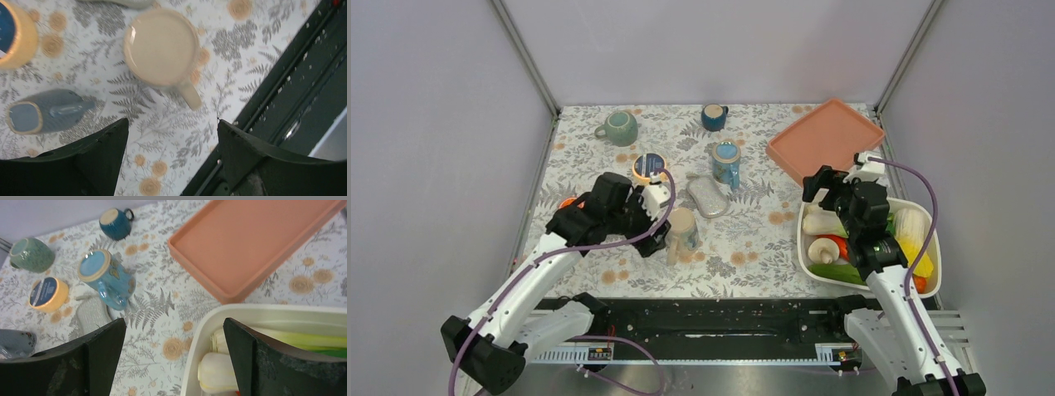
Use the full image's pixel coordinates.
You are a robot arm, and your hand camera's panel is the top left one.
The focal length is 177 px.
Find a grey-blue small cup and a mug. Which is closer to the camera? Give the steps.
Grey-blue small cup: at (45, 112), depth: about 22.5 cm
Mug: at (161, 47), depth: about 16.3 cm
Comparison: 16.3 < 22.5
Closer to the camera: mug
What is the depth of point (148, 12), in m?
0.159
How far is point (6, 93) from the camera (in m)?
0.301
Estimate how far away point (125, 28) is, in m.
0.297
